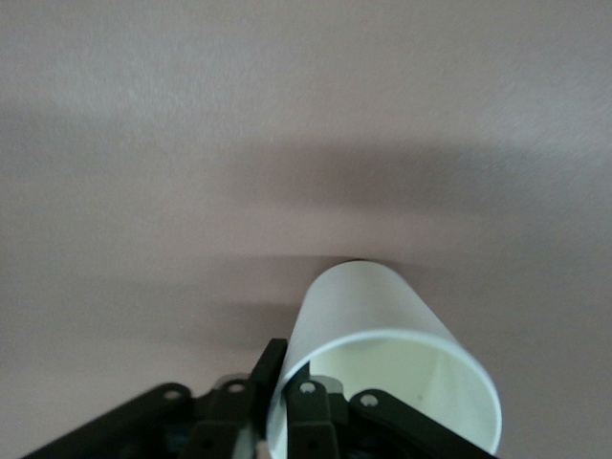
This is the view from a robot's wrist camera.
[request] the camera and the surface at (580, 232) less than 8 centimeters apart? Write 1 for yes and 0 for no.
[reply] 0
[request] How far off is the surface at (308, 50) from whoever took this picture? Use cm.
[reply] It's 16.7 centimeters away.
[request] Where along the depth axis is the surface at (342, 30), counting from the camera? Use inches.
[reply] Roughly 6.5 inches.
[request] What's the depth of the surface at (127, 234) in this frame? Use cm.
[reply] The surface at (127, 234) sits about 18.9 centimeters away.
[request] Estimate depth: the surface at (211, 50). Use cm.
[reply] 16.6 centimeters, roughly.
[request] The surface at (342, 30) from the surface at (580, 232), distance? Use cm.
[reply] Roughly 15.5 centimeters in a straight line.
